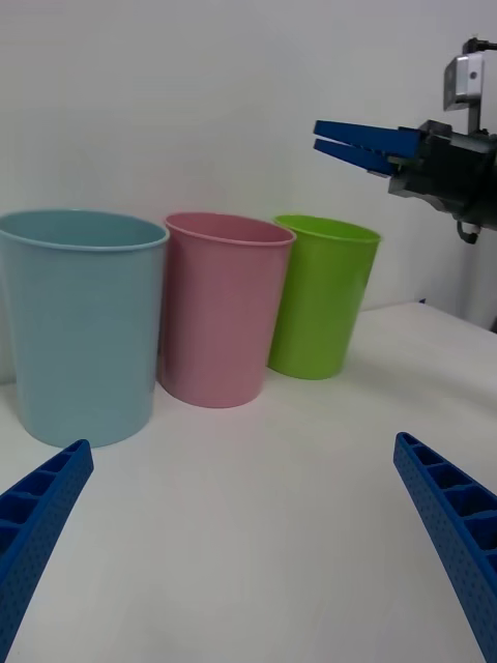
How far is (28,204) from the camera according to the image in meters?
0.46

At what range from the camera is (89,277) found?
1.141 ft

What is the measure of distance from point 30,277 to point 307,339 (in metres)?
0.36

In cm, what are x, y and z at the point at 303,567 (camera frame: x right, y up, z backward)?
(4.7, -19.2, -33.2)

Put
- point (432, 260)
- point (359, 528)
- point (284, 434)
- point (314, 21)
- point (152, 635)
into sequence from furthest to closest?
point (432, 260) → point (314, 21) → point (284, 434) → point (359, 528) → point (152, 635)

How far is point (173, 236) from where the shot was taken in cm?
44.6

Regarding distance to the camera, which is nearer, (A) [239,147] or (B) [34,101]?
(B) [34,101]

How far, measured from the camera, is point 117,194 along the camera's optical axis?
1.679 ft

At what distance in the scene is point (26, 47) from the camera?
0.41 meters

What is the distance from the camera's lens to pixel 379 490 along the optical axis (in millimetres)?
417

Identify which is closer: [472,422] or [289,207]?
[472,422]

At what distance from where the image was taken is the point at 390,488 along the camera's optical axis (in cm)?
42.2

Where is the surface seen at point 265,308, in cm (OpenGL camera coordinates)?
(2.2, 3.0, -48.1)

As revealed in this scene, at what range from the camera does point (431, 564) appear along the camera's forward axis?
35.0 cm

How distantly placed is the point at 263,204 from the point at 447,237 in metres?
0.60

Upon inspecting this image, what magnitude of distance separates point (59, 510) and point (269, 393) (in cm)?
45.7

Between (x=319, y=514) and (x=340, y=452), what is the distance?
9.9cm

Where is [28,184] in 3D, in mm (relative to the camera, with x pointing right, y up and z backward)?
(-245, 167, -453)

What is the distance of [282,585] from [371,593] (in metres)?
0.07

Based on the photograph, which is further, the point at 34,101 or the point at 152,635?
the point at 34,101

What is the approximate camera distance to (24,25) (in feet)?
1.31

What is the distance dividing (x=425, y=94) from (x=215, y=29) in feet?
1.54

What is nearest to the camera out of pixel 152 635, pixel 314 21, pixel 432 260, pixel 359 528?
pixel 152 635
